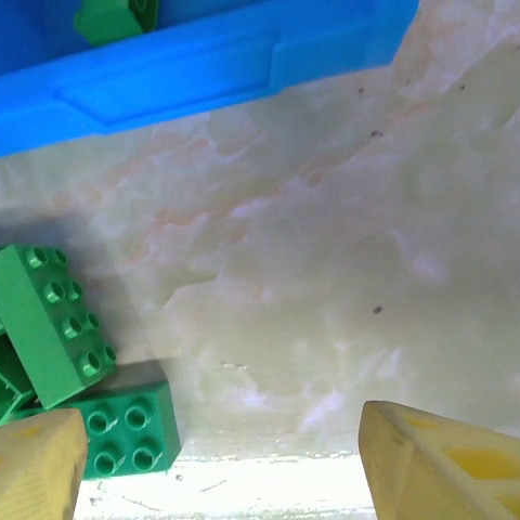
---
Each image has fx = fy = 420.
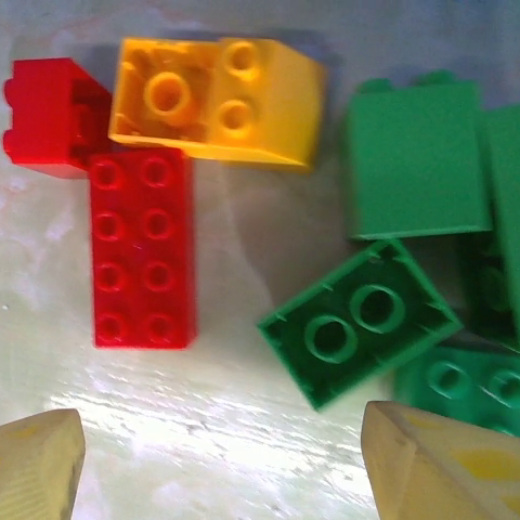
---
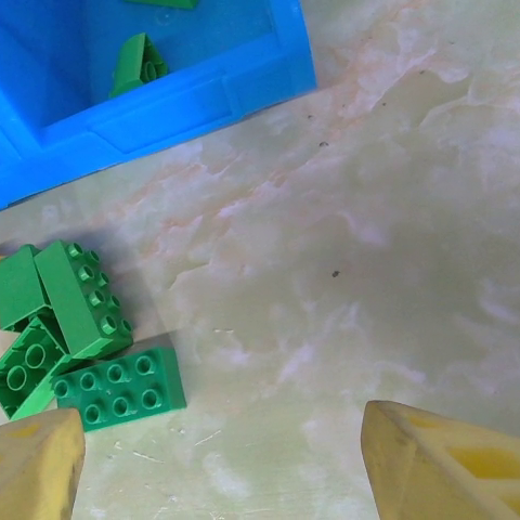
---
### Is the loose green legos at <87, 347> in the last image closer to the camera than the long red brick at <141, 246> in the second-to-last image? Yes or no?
No.

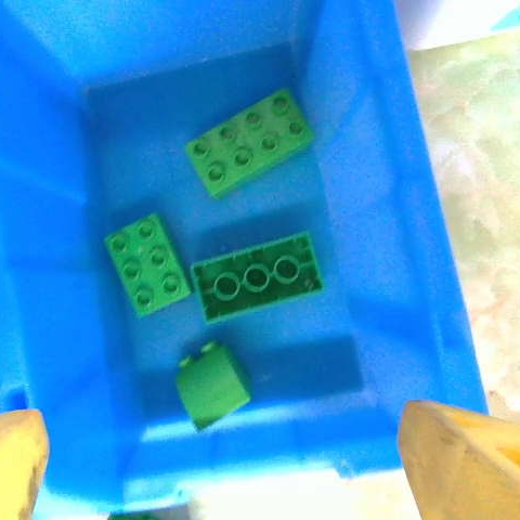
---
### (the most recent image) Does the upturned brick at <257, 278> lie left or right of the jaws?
Right.

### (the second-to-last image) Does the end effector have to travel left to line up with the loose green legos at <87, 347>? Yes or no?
Yes.

